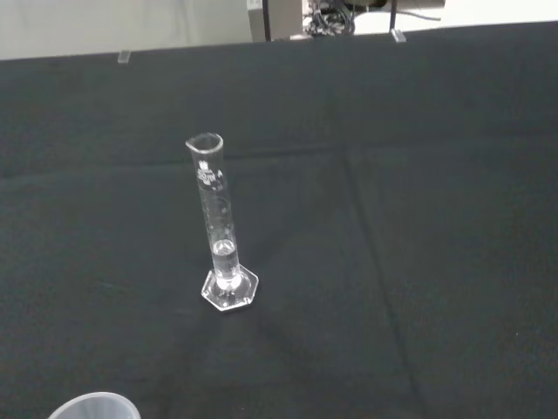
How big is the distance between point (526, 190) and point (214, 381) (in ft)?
1.473

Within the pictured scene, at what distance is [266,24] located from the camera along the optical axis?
6.169 feet

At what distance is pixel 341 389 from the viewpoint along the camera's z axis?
1.609 feet

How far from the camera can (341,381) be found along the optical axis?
0.496 m

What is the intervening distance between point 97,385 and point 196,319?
11.0 cm

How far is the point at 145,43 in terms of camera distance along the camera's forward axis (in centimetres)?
177.6

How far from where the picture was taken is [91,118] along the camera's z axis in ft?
2.704

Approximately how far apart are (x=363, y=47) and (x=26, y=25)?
47.48 inches

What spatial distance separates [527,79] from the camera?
865 millimetres

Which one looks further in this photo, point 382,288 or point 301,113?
point 301,113

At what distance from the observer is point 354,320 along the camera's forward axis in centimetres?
54.3

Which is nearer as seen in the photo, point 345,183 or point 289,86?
point 345,183

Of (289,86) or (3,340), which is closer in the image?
(3,340)

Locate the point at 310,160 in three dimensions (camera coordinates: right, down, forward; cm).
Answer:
(4.1, -6.9, 73.3)

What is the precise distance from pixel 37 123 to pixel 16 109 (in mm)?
62

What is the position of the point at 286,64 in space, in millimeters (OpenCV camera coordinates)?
(9, -254, 927)

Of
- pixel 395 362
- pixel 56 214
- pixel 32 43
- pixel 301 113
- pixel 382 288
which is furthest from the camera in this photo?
pixel 32 43

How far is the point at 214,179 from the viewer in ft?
1.483

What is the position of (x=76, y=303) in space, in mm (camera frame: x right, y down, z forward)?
(-218, 99, 571)

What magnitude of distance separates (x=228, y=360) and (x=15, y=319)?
232mm

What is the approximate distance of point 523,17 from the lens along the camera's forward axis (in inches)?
59.57

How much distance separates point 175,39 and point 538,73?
1.249 metres

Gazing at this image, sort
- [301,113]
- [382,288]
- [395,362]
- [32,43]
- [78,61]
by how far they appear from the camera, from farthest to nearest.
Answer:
[32,43] → [78,61] → [301,113] → [382,288] → [395,362]
